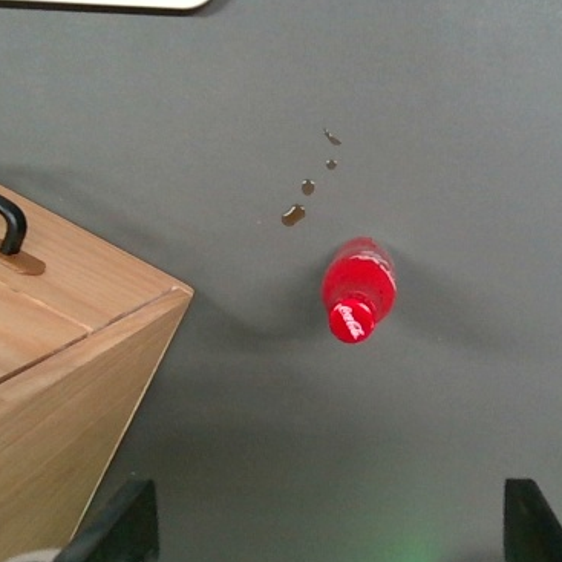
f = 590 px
lateral gap from the gripper to the bottle	8 mm to the right
forward distance from fingertips along the approach axis to the bottle	223 mm
gripper-frame up/down to the bottle	25 mm up
